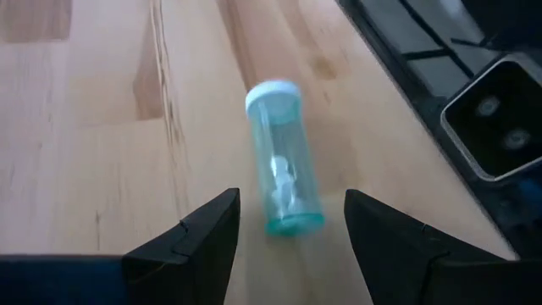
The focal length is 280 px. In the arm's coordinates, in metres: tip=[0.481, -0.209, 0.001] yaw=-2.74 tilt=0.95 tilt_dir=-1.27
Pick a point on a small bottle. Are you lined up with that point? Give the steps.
Small bottle: at (292, 207)
Where the gripper would land if it went straight down: (298, 202)
Gap right in the image ≈ -0.002 m
Gap up in the image ≈ -0.002 m
Image right, in the arm's axes = (cos(yaw), sin(yaw)) = (cos(-2.74), sin(-2.74)) = (-0.920, -0.391)
Image up, in the arm's axes = (-sin(yaw), cos(yaw)) = (0.391, -0.920)
Move = gap right · image right + gap up · image up = -0.002 · (-0.920, -0.391) + (-0.002) · (0.391, -0.920) = (0.001, 0.003) m
Goal = tip + move = (0.481, -0.209) + (0.001, 0.003) = (0.482, -0.206) m
Distance to move = √(0.001² + 0.003²) = 0.003 m
Lined up (within 0.02 m)? 0.003 < 0.02, so yes
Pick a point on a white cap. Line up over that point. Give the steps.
White cap: at (279, 87)
Where the gripper would land if it went straight down: (298, 202)
Gap right in the image ≈ -0.009 m
Gap up in the image ≈ 0.046 m
Image right, in the arm's axes = (cos(yaw), sin(yaw)) = (cos(-2.74), sin(-2.74)) = (-0.920, -0.391)
Image up, in the arm's axes = (-sin(yaw), cos(yaw)) = (0.391, -0.920)
Move = gap right · image right + gap up · image up = -0.009 · (-0.920, -0.391) + 0.046 · (0.391, -0.920) = (0.026, -0.039) m
Goal = tip + move = (0.481, -0.209) + (0.026, -0.039) = (0.507, -0.248) m
Distance to move = √(0.026² + (-0.039)²) = 0.047 m
Lined up before moving (within 0.02 m)? 0.047 ≥ 0.02, so no
